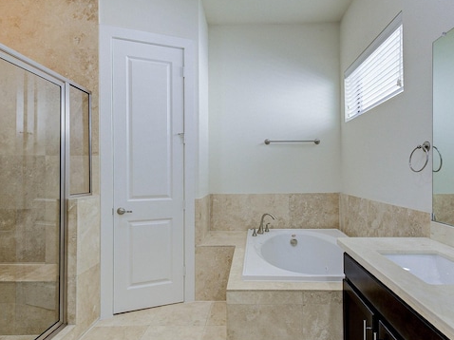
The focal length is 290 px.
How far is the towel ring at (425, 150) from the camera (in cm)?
164.1
